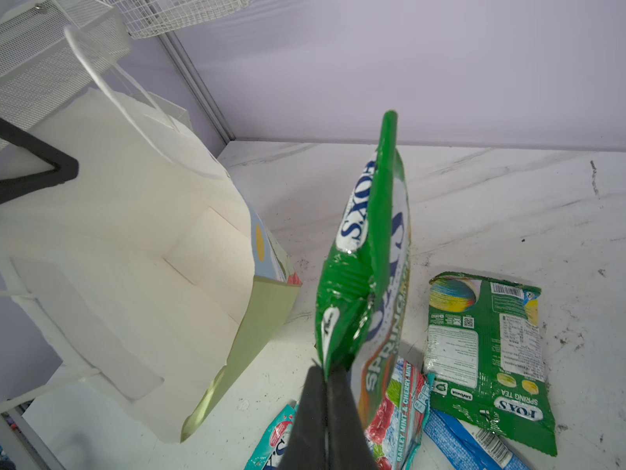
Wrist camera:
> Can you tell me which is farther away, the surface at (504, 435) or the surface at (431, 266)?
The surface at (431, 266).
> Depth to the surface at (614, 388), please.
Around 274 millimetres.
> With the surface at (339, 337) as zero, what's the depth of the surface at (472, 113)?
The surface at (472, 113) sits 393 millimetres further back.
> what is distance between the surface at (431, 266) and the surface at (339, 337)
Somewhere around 366 millimetres.
> If I drew a straight line from the surface at (432, 29) to the surface at (504, 435), how long would it be?
Best guess: 525 millimetres.
> What distance is there between the surface at (614, 388) and the surface at (567, 170)?
It's about 310 millimetres.
> depth from camera for the surface at (567, 170)
418 millimetres from the camera.
> What's the distance from my viewpoint to the surface at (432, 29)?
That's 408 millimetres.
